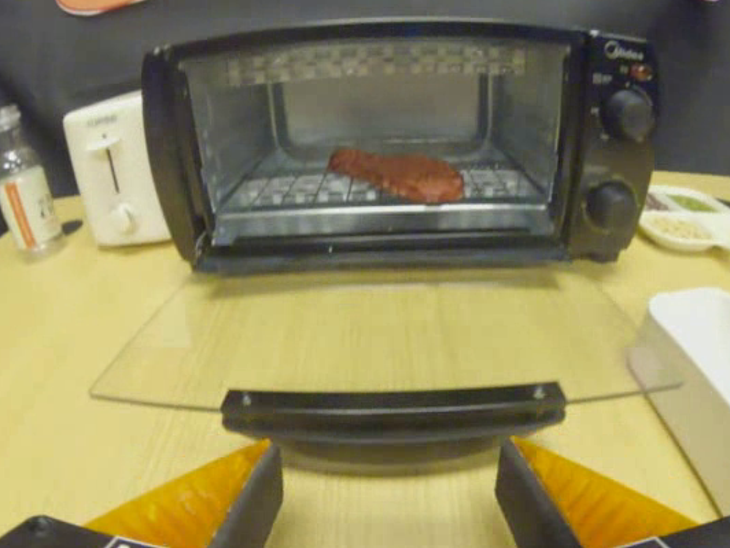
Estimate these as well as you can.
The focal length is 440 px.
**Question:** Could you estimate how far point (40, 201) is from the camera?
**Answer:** 38.5 centimeters

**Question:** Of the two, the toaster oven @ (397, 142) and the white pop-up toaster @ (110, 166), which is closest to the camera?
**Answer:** The white pop-up toaster

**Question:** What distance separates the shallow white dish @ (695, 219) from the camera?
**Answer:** 36.2 centimeters

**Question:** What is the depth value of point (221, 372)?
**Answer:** 23.5 centimeters

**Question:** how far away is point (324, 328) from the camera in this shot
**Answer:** 27.0 centimeters

